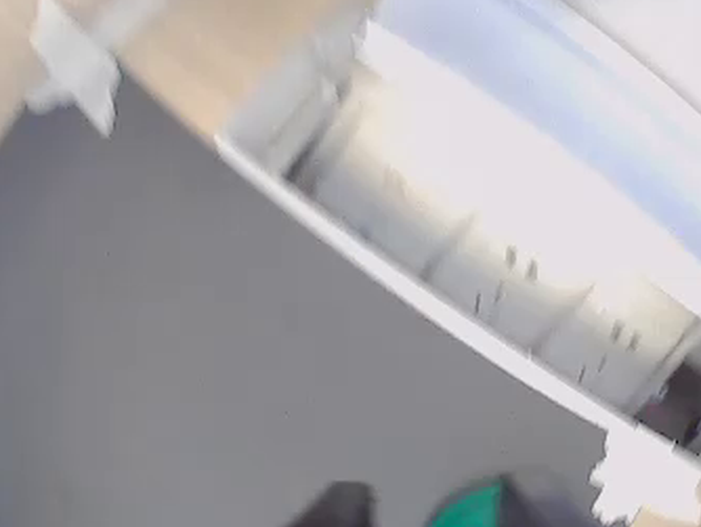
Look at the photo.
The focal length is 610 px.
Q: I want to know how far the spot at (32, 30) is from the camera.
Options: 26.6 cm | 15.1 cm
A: 26.6 cm
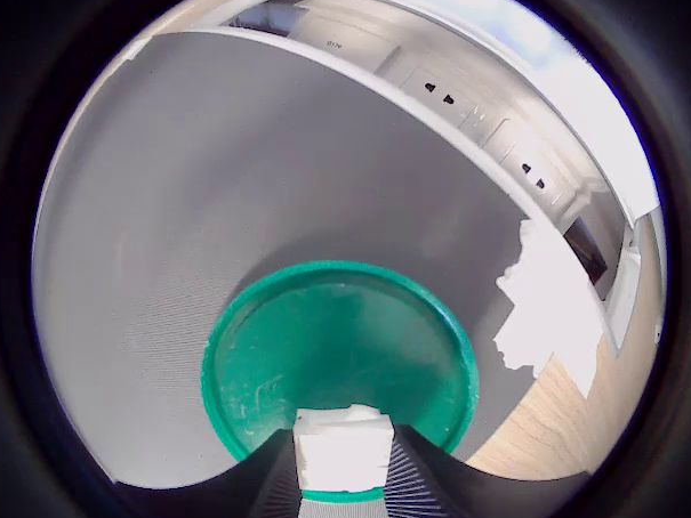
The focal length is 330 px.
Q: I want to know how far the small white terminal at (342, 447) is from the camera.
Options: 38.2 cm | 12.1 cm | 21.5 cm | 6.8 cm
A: 6.8 cm
